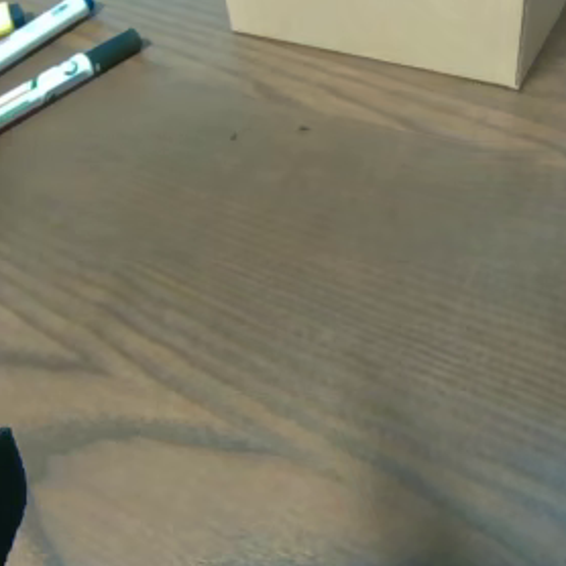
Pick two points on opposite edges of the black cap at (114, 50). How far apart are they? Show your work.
Physical span: about 3.5 cm
Opposite edges: (91, 63), (139, 37)
Span in pixels = sqrt((139 - 91)^2 + (63 - 37)^2) = 55 px
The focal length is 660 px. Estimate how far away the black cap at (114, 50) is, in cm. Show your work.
Distance from the camera = focal length * physical span / span in pixels = 660 * 3.5 / 55 = 42.0 cm
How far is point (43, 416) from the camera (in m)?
0.26
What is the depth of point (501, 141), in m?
0.33
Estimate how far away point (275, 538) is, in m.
0.21
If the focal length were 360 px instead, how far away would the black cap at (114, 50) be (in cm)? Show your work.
Distance from the camera = focal length * physical span / span in pixels = 360 * 3.5 / 55 = 22.9 cm
